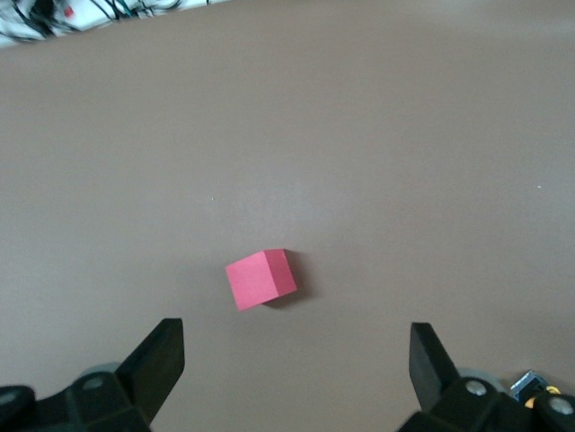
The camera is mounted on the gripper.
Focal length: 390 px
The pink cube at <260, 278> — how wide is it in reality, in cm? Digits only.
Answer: 7.6
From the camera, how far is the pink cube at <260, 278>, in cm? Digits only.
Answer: 47.1
